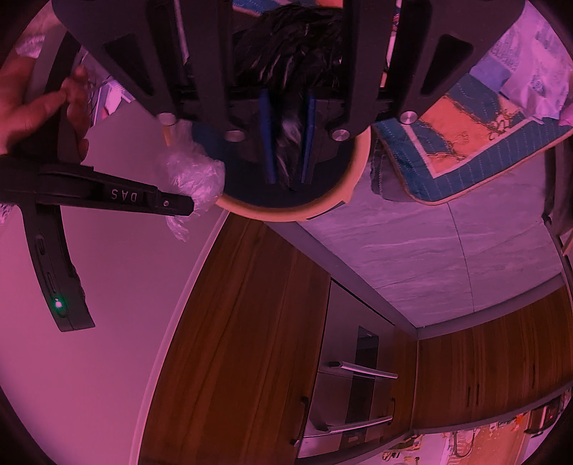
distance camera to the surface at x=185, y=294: 276 mm
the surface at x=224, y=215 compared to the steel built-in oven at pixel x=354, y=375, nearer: The surface at x=224, y=215
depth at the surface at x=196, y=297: 387 mm
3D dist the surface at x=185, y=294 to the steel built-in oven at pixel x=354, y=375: 652 mm
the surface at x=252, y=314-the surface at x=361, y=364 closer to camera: The surface at x=252, y=314
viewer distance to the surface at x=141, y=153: 290 mm
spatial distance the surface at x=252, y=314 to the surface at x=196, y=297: 135 mm
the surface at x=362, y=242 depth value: 721 mm
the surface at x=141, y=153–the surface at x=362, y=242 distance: 678 mm
